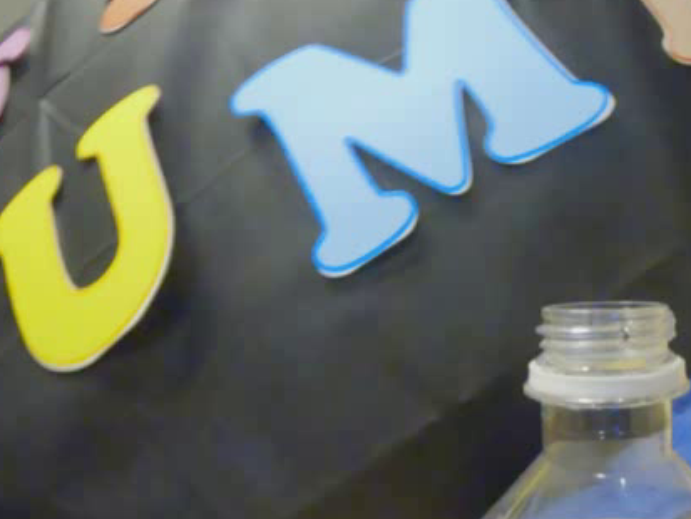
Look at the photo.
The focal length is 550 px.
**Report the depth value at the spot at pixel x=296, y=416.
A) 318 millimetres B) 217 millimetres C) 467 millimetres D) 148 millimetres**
C

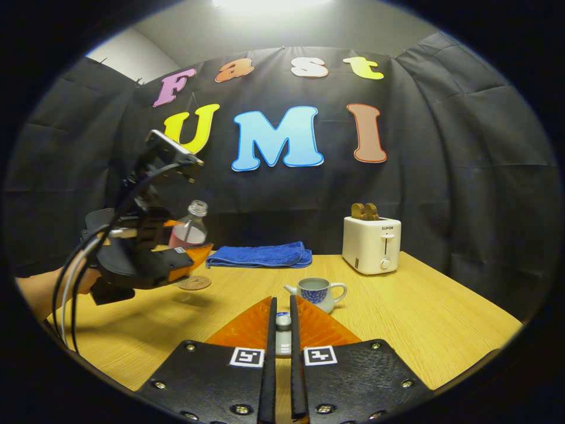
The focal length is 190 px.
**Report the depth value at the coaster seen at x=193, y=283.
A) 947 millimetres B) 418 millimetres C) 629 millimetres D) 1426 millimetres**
B

